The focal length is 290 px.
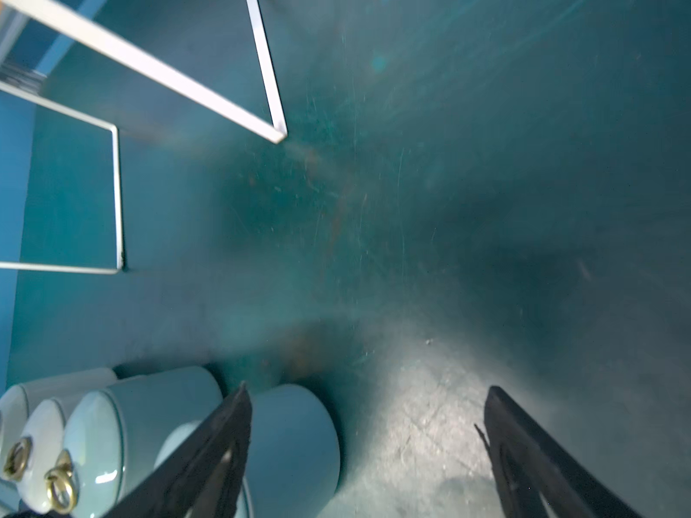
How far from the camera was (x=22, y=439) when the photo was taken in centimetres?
23.7

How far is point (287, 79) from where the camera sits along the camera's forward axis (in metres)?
0.255

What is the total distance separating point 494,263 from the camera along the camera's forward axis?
159 mm

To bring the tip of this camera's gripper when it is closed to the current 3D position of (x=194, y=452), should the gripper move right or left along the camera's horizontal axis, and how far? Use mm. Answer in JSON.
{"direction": "left", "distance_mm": 41}

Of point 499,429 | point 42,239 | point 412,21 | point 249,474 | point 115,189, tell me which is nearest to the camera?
point 499,429

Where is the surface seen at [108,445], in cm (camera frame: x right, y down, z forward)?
(-14.3, 10.5, 18.9)

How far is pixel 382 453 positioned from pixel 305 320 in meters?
0.096

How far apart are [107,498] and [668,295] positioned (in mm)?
310

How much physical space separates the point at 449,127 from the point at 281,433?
20.0 centimetres

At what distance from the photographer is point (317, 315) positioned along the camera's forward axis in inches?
8.61

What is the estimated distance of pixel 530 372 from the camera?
0.482 ft

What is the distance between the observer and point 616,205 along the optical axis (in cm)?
13.3

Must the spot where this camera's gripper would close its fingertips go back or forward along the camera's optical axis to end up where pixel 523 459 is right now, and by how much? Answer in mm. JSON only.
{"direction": "back", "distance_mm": 22}

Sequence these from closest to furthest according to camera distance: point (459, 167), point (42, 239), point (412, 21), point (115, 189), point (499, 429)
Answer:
point (499, 429) < point (459, 167) < point (412, 21) < point (115, 189) < point (42, 239)

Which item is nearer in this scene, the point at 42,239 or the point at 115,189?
the point at 115,189

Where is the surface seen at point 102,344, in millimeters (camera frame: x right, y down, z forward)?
(-306, 100, 389)

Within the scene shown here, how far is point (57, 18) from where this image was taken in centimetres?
13.1

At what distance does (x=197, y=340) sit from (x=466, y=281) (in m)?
0.252

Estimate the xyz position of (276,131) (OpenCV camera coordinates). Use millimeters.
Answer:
(-57, -100, 241)

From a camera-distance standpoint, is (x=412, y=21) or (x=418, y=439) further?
(x=412, y=21)

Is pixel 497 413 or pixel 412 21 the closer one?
pixel 497 413

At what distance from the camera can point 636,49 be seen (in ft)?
0.432

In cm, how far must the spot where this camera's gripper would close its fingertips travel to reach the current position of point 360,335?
10.2

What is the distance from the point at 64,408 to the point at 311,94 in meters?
0.308

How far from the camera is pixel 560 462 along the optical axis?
2.53 inches

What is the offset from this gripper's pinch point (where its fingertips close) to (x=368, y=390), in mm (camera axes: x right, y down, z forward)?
(10, 34, 96)

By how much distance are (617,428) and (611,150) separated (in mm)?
122
